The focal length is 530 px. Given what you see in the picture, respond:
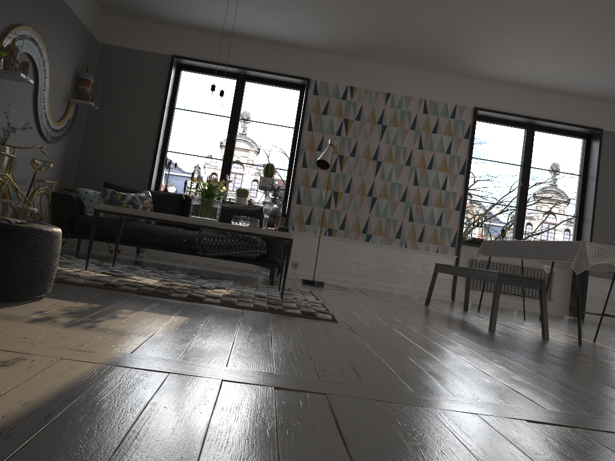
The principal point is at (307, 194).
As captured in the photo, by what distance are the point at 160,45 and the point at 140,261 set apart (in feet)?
9.66

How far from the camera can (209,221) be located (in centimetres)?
390

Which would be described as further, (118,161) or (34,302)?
(118,161)

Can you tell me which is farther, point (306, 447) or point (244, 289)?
point (244, 289)

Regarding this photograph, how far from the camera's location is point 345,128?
23.2 feet

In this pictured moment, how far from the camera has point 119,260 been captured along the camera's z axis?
544cm

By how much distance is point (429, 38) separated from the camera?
6120 mm

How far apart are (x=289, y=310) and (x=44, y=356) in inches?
73.6

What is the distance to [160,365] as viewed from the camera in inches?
64.5

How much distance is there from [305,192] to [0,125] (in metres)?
3.54

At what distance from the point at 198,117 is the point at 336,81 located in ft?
105

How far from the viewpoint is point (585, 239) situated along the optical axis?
727 centimetres

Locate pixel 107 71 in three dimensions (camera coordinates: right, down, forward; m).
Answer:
(-2.59, -1.58, 6.87)

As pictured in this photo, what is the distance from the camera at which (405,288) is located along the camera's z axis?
6.93 m

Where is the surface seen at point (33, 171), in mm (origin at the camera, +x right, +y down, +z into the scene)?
(-2882, -240, 5585)

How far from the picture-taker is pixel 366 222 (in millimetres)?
6975

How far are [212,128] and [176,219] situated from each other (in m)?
34.9

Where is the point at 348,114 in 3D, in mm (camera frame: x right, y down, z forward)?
(540, -1057, 7081)

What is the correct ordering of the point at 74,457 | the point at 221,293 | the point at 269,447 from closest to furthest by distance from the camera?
the point at 74,457, the point at 269,447, the point at 221,293

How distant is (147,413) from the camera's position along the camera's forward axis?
122 centimetres

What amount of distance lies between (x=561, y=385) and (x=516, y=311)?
4.77 metres

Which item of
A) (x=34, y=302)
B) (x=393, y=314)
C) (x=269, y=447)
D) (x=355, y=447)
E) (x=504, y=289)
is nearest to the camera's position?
(x=269, y=447)
